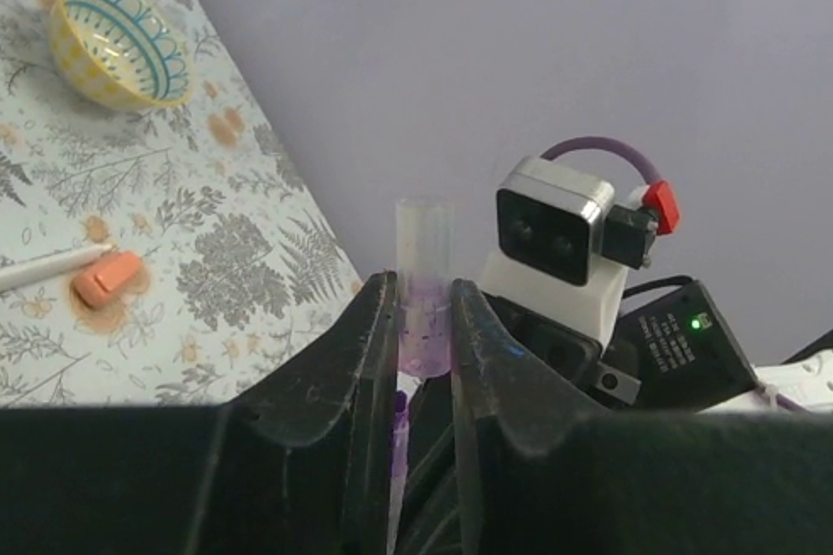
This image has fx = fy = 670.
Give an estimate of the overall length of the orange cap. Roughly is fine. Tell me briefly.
Estimated 47 mm.
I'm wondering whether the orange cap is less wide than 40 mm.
yes
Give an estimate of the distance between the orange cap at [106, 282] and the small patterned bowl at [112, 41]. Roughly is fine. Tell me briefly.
Around 233 mm.
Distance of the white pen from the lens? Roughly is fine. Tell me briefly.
About 380 mm.
